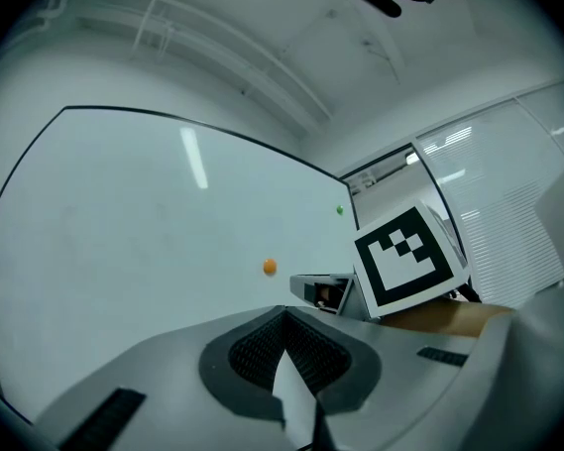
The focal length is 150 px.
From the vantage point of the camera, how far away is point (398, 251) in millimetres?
84

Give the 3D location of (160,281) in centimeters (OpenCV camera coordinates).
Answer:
(-20.9, 9.4, 20.4)

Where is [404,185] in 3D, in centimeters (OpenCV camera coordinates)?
(235.8, -79.0, 236.9)

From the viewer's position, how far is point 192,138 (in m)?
0.34

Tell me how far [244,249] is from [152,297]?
0.636 feet

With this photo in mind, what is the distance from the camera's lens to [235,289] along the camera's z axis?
0.26 metres

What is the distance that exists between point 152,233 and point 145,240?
0.059 feet

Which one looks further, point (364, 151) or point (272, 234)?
point (364, 151)

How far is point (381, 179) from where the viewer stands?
2.80 metres

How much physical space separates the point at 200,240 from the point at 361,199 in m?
3.47

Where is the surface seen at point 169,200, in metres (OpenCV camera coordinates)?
(-0.228, -0.053, 0.263)

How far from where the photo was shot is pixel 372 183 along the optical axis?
3016 mm

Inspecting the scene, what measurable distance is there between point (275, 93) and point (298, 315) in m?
2.22

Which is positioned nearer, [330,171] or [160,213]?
[160,213]

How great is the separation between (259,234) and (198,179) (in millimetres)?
188

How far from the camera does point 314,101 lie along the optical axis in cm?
170.6

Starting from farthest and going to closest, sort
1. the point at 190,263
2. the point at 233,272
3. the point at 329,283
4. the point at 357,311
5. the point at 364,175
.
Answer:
1. the point at 364,175
2. the point at 233,272
3. the point at 190,263
4. the point at 329,283
5. the point at 357,311

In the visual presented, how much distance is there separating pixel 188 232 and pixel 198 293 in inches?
4.59

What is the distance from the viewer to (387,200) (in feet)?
8.59

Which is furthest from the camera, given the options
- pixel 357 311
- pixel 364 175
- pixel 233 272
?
pixel 364 175

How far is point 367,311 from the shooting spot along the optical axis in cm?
8.7

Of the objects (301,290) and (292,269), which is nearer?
(301,290)

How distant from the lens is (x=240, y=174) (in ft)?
1.21
